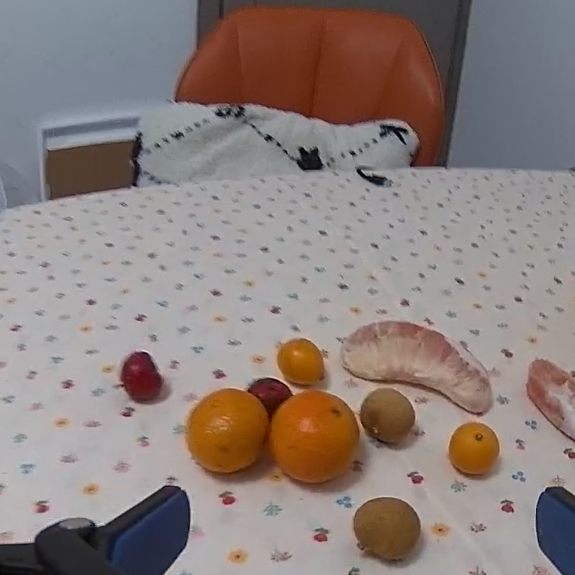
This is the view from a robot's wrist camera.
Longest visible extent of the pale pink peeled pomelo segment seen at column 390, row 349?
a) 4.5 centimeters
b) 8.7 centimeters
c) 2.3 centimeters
b)
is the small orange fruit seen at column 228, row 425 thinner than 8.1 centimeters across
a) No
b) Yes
b)
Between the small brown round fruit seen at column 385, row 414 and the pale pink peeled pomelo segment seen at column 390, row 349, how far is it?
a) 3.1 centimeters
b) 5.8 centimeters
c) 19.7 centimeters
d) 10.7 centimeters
b)
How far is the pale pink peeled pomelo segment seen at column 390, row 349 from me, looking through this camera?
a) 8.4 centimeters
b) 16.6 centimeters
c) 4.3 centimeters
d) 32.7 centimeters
d)
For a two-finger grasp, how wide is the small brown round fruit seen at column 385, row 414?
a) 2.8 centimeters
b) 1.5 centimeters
a)
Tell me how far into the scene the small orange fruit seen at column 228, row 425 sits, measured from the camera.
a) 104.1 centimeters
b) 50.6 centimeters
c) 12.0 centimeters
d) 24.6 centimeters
d)
